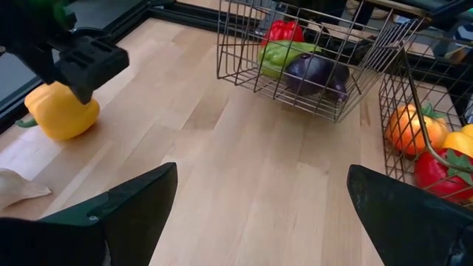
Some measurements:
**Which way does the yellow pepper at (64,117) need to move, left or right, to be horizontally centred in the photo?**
right

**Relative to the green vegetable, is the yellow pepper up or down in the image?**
down

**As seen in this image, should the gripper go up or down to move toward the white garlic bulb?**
down

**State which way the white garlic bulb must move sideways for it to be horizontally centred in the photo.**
right

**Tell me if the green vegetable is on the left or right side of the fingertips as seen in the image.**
right

